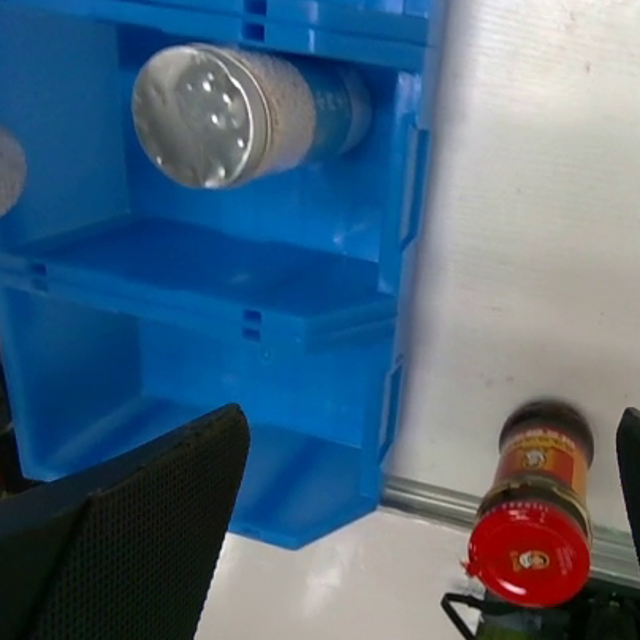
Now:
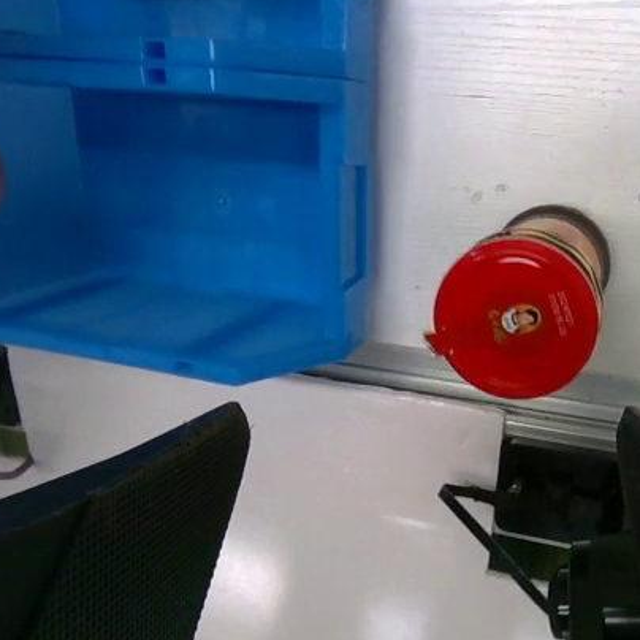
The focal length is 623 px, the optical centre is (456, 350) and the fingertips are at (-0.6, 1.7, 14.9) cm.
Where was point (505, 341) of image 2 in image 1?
[521, 571]
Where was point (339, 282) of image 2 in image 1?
[375, 454]
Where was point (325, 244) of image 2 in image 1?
[367, 428]
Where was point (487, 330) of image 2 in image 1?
[508, 562]
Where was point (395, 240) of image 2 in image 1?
[417, 403]
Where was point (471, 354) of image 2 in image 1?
[494, 574]
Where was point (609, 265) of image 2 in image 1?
[591, 449]
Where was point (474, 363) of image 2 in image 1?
[495, 578]
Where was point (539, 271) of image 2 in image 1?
[550, 533]
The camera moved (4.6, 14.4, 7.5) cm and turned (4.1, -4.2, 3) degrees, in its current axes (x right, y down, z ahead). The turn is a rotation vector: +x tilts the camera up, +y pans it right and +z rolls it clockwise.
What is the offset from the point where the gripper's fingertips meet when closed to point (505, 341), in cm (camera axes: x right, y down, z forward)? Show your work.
Match in image 1: (521, 571)
Lens distortion: small
Corrected for the turn = (521, 571) rotated by (-4.1, 4.2, -3) degrees = (583, 620)
Parallax in y = 620 − 341 = 279 px
Pixels from centre = 620 − 350 = 270 px
Depth = (focal length × move down − pixels from centre × move ahead) / parallax = (623 × 14.4 − 270 × 7.5) / 279 = (8971.2 − 2025) / 279 = 6946.2 / 279 = 24.9 cm
Right of the camera = (x − centre x) × depth / focal length = (505 − 456) × 24.9 / 623 = 2.0 cm
Down from the camera = (y − centre y) × depth / focal length = (341 − 350) × 24.9 / 623 = -0.4 cm
From the fingertips = (right, down, depth) − fingertips = (2.0, -0.4, 24.9) − (-0.6, 1.7, 14.9) = (2.6, -2.1, 10.0) cm
Between the fingers? no
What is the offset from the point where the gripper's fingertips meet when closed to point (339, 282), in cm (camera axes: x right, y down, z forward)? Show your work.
Match in image 1: (375, 454)
Lens distortion: small
Corrected for the turn = (375, 454) rotated by (-4.1, 4.2, -3) degrees = (427, 503)
Parallax in y = 503 − 282 = 221 px
Pixels from centre = 503 − 350 = 153 px
Depth = (focal length × move down − pixels from centre × move ahead) / parallax = (623 × 14.4 − 153 × 7.5) / 221 = (8971.2 − 1147.5) / 221 = 7823.7 / 221 = 35.4 cm
Right of the camera = (x − centre x) × depth / focal length = (339 − 456) × 35.4 / 623 = -6.6 cm
Down from the camera = (y − centre y) × depth / focal length = (282 − 350) × 35.4 / 623 = -3.9 cm
From the fingertips = (right, down, depth) − fingertips = (-6.6, -3.9, 35.4) − (-0.6, 1.7, 14.9) = (-6.0, -5.6, 20.5) cm
Between the fingers? no
